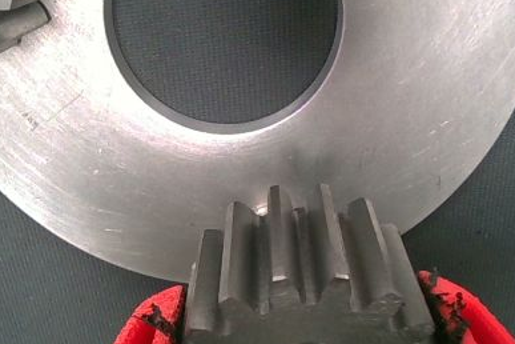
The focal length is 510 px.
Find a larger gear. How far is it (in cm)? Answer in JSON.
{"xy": [309, 327], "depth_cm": 7.6}
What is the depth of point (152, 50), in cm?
11.7
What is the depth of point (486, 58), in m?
0.11
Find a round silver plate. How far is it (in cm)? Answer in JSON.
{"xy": [415, 94], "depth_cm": 11.4}
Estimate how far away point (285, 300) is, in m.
0.07
